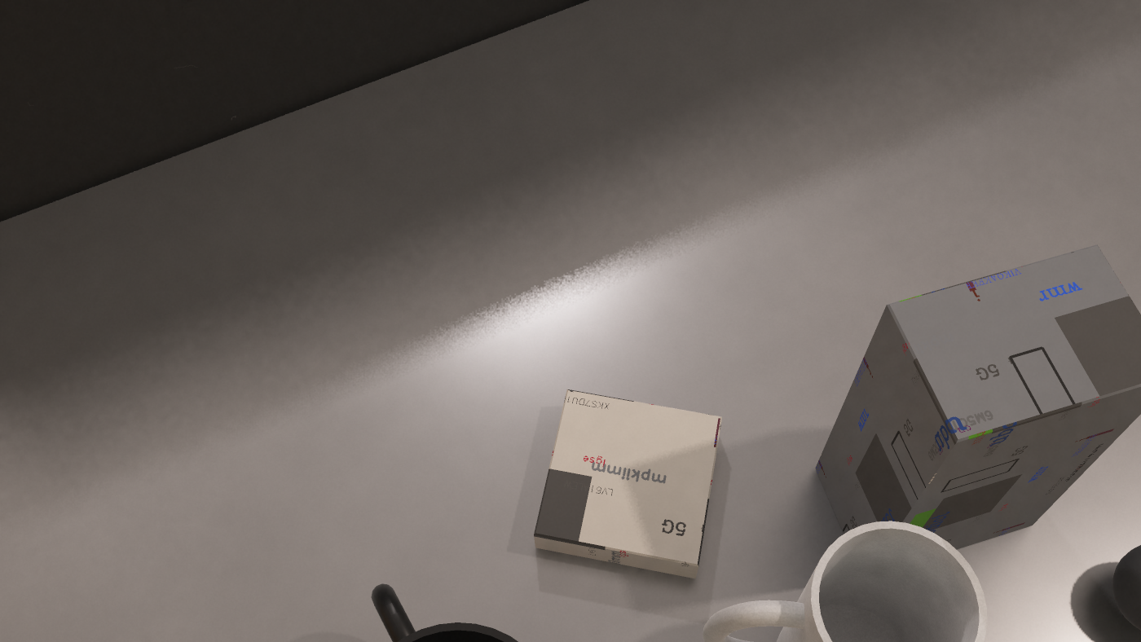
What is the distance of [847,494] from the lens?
558 mm

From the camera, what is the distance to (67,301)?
65.1 cm

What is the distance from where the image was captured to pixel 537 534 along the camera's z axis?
0.561 meters

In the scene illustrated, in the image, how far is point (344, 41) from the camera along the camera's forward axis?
0.691 meters

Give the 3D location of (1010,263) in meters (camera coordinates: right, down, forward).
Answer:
(0.242, -0.032, 0.653)

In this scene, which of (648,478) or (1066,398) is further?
(648,478)

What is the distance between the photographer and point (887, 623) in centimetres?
55.4

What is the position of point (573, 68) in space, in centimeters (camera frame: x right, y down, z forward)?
(0.2, -15.4, 72.5)

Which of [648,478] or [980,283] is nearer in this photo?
[980,283]

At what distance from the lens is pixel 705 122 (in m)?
0.703

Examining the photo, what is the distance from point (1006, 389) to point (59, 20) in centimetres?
47.7

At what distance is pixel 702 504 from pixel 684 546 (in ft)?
0.074

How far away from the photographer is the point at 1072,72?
0.717 meters

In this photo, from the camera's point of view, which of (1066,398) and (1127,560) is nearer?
(1066,398)

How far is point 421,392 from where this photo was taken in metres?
0.621

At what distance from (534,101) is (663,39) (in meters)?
0.093

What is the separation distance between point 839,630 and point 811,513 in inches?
2.32
